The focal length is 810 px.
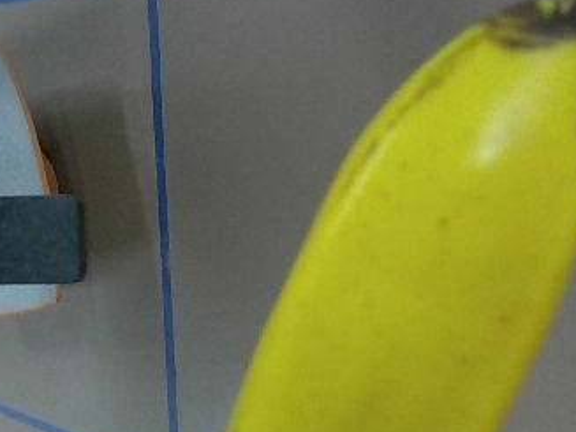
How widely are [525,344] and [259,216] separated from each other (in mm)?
452

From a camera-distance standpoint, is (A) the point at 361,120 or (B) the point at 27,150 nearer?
(A) the point at 361,120

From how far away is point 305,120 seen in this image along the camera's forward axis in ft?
1.705

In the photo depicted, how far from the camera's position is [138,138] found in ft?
2.027

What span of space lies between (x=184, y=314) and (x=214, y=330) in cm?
3.2

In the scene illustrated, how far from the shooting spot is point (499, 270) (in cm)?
10.3

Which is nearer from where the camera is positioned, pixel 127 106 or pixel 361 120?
pixel 361 120

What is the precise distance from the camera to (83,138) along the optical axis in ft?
2.159

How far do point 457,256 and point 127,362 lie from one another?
0.592 meters

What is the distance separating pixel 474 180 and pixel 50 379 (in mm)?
699

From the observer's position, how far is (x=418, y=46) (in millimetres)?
465

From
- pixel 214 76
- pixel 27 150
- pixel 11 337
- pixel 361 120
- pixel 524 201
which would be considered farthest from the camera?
pixel 11 337

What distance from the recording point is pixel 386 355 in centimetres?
10.6

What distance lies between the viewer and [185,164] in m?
0.590

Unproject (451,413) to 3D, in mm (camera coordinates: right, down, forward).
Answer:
(21, 25, 105)

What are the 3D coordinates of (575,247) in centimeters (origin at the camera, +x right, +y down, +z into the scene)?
(3.6, 0.4, 10.4)

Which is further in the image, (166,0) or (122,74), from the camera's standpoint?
(122,74)

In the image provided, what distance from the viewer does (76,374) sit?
2.336 ft

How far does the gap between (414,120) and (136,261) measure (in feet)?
1.807

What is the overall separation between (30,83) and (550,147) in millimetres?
651

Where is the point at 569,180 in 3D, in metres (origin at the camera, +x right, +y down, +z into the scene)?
(0.034, -0.004, 0.102)

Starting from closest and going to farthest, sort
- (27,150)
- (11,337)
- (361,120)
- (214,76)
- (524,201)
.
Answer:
(524,201)
(361,120)
(214,76)
(27,150)
(11,337)

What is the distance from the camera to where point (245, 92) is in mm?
547
